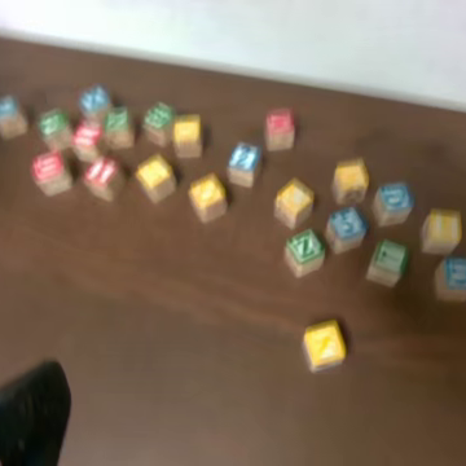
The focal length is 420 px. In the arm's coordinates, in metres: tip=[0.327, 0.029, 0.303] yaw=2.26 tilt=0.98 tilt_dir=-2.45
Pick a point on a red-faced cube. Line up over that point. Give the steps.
Red-faced cube: pixel (101, 179)
Spot straight below the gripper: (270, 460)
Gap right in the picture ≈ -0.191 m
Gap up in the picture ≈ 0.274 m
Picture right, in the arm's axes = (cos(yaw), sin(yaw)) = (cos(2.26), sin(2.26)) = (-0.636, 0.772)
Picture up, in the arm's axes = (-sin(yaw), cos(yaw)) = (-0.772, -0.636)
Move = gap right * picture right + gap up * picture up = -0.191 * (-0.636, 0.772) + 0.274 * (-0.772, -0.636) = (-0.090, -0.322) m
Target = tip + move = (0.327, 0.029) + (-0.090, -0.322) = (0.237, -0.293) m
Length of the move = sqrt((-0.090)^2 + (-0.322)^2) = 0.334 m
Lined up before moving (within 0.02 m)? 0.334 >= 0.02, so no
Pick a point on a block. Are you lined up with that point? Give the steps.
Block: pixel (322, 342)
Spot straight below the gripper: (270, 460)
Gap right in the picture ≈ 0.047 m
Gap up in the picture ≈ 0.093 m
Picture right, in the arm's axes = (cos(yaw), sin(yaw)) = (cos(2.26), sin(2.26)) = (-0.636, 0.772)
Picture up, in the arm's axes = (-sin(yaw), cos(yaw)) = (-0.772, -0.636)
Move = gap right * picture right + gap up * picture up = 0.047 * (-0.636, 0.772) + 0.093 * (-0.772, -0.636) = (-0.102, -0.023) m
Target = tip + move = (0.327, 0.029) + (-0.102, -0.023) = (0.225, 0.006) m
Length of the move = sqrt((-0.102)^2 + (-0.023)^2) = 0.105 m
Lined up (within 0.02 m)? 0.105 >= 0.02, so no
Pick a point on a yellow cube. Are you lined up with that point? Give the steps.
Yellow cube: pixel (348, 187)
Spot straight below the gripper: (270, 460)
Gap right in the picture ≈ 0.085 m
Gap up in the picture ≈ 0.265 m
Picture right, in the arm's axes = (cos(yaw), sin(yaw)) = (cos(2.26), sin(2.26)) = (-0.636, 0.772)
Picture up, in the arm's axes = (-sin(yaw), cos(yaw)) = (-0.772, -0.636)
Move = gap right * picture right + gap up * picture up = 0.085 * (-0.636, 0.772) + 0.265 * (-0.772, -0.636) = (-0.259, -0.103) m
Target = tip + move = (0.327, 0.029) + (-0.259, -0.103) = (0.068, -0.074) m
Length of the move = sqrt((-0.259)^2 + (-0.103)^2) = 0.279 m
Lined up (within 0.02 m)? 0.279 >= 0.02, so no
